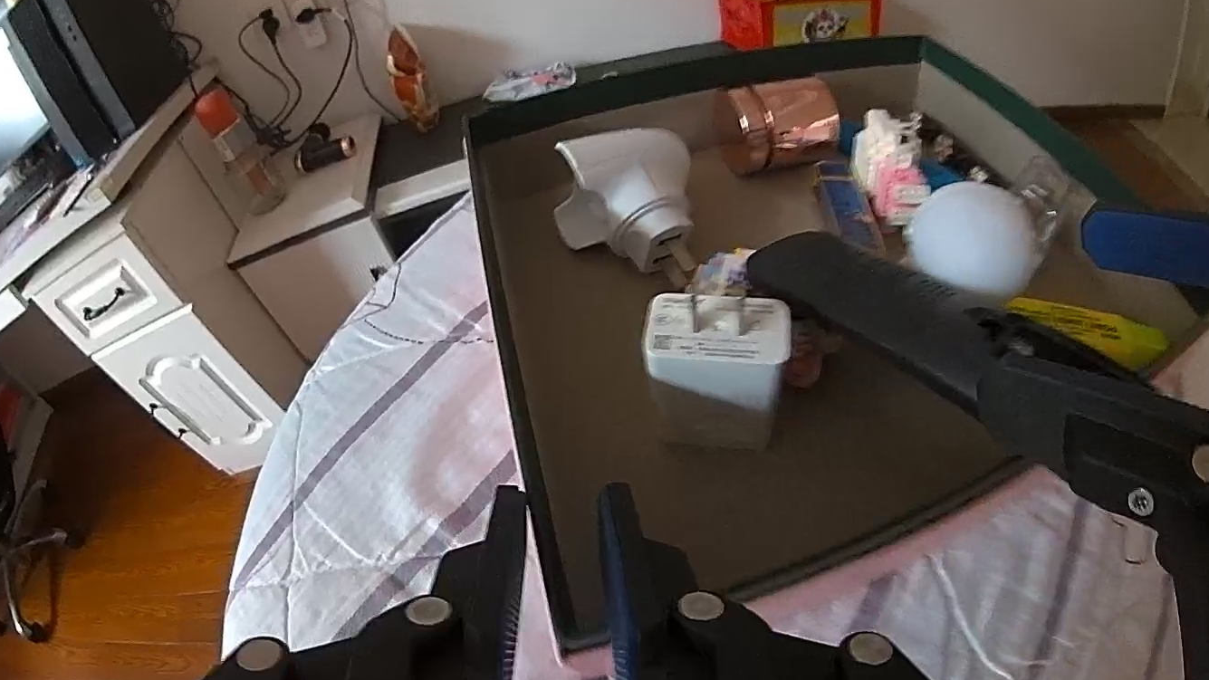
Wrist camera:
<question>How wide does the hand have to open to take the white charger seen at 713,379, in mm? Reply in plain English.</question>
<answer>From the image, the width of the white charger seen at 713,379 is estimated at 39 millimeters.</answer>
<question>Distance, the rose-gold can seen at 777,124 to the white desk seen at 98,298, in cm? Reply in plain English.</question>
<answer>Measured in 3D, the distance from the rose-gold can seen at 777,124 to the white desk seen at 98,298 is 96.0 centimeters.</answer>
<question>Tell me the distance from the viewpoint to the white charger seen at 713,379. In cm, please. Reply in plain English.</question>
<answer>Measured from the camera, the white charger seen at 713,379 is 15.2 centimeters away.</answer>
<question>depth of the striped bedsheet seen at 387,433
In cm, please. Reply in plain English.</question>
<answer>The depth of the striped bedsheet seen at 387,433 is 21.0 centimeters.</answer>
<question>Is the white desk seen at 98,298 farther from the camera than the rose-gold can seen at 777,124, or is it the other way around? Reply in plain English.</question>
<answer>Of the two, the white desk seen at 98,298 and the rose-gold can seen at 777,124, the farther is the white desk.</answer>
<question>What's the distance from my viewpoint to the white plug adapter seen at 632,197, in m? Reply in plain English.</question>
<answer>Measured from the camera, the white plug adapter seen at 632,197 is 0.209 meters away.</answer>
